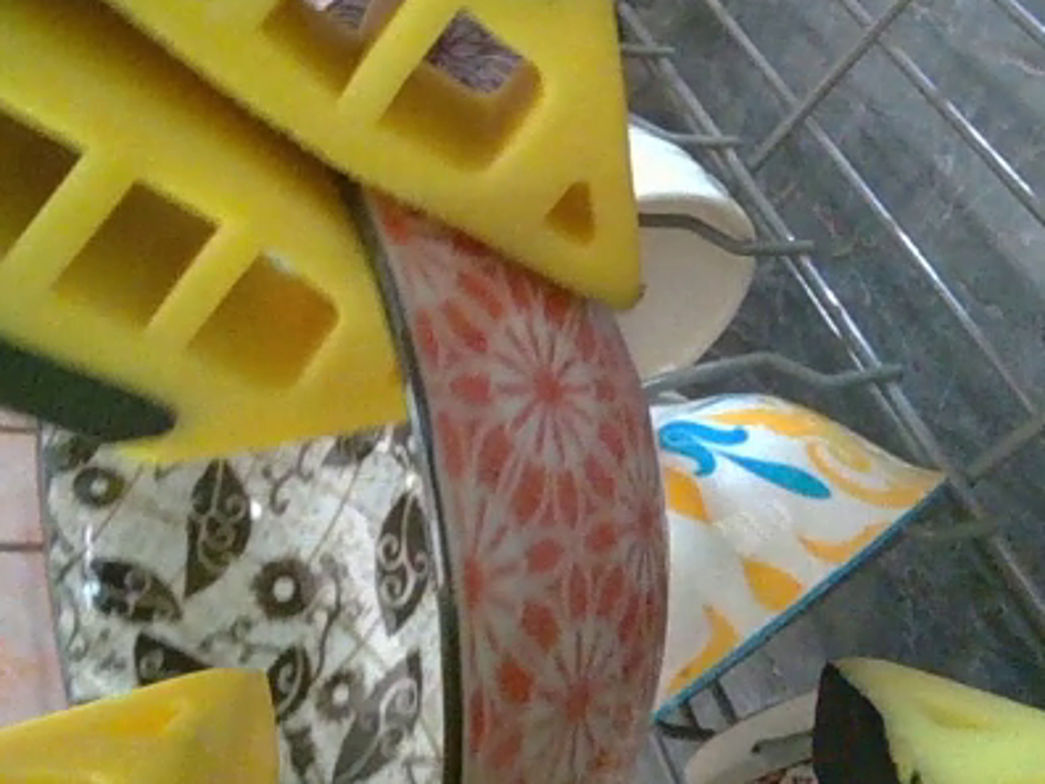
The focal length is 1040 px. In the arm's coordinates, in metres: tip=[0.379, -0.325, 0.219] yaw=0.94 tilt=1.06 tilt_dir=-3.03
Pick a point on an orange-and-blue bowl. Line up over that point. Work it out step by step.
Orange-and-blue bowl: at (771, 489)
Going straight down, the gripper lands at: (620, 708)
Offset right in the picture ~ -0.048 m, ignoring height (the point only appears right of the landing spot because of the viewpoint)
Offset up in the picture ~ 0.030 m
Picture right, in the arm's axes = (cos(yaw), sin(yaw)) = (cos(0.94), sin(0.94)) = (0.590, 0.808)
Picture up, in the arm's axes = (-sin(yaw), cos(yaw)) = (-0.808, 0.590)
Move = offset right * picture right + offset up * picture up = -0.048 * (0.590, 0.808) + 0.030 * (-0.808, 0.590) = (-0.053, -0.021) m
Target = tip + move = (0.379, -0.325) + (-0.053, -0.021) = (0.326, -0.346) m
Distance to move = sqrt((-0.053)**2 + (-0.021)**2) = 0.057 m
Lined up to begin with (within 0.02 m)? 0.057 >= 0.02, so no
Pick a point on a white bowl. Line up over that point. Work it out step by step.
White bowl: at (679, 265)
Going straight down, the gripper lands at: (620, 708)
Offset right in the picture ~ -0.108 m, ignoring height (the point only appears right of the landing spot because of the viewpoint)
Offset up in the picture ~ 0.097 m
Picture right, in the arm's axes = (cos(yaw), sin(yaw)) = (cos(0.94), sin(0.94)) = (0.590, 0.808)
Picture up, in the arm's axes = (-sin(yaw), cos(yaw)) = (-0.808, 0.590)
Move = offset right * picture right + offset up * picture up = -0.108 * (0.590, 0.808) + 0.097 * (-0.808, 0.590) = (-0.142, -0.030) m
Target = tip + move = (0.379, -0.325) + (-0.142, -0.030) = (0.237, -0.355) m
Distance to move = sqrt((-0.142)**2 + (-0.030)**2) = 0.145 m
Lined up to begin with (within 0.02 m)? 0.145 >= 0.02, so no
